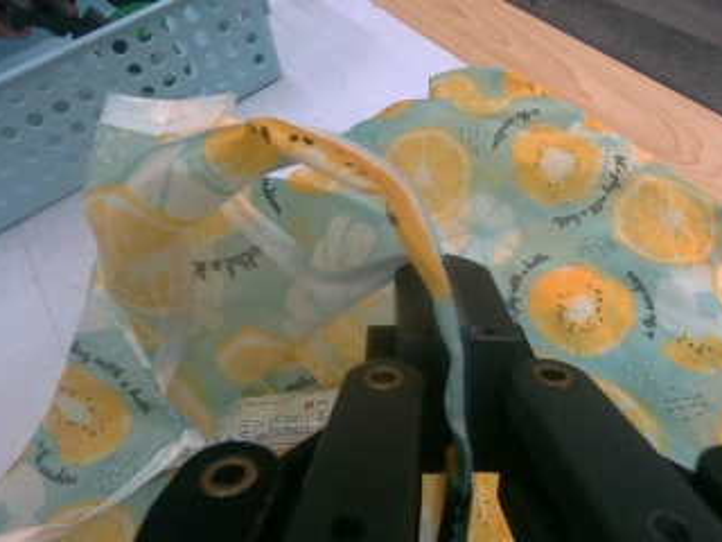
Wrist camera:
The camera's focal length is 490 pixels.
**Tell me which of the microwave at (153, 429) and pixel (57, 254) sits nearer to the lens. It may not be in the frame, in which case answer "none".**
none

**Q: distance between pixel (287, 385) and pixel (68, 500)? I need it in cm.**
9.2

**From the camera, how far is the lemon-print bag at (594, 226)? I need it in cm. It may not be in the frame, in which case answer "none".**
23.8

**What's the 3D distance pixel (393, 77) to pixel (664, 443)? I need it in cm.**
27.6

